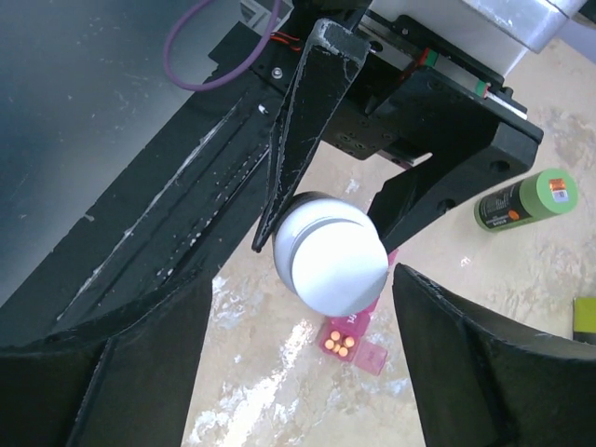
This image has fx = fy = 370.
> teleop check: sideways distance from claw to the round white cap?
1.5 centimetres right, roughly.
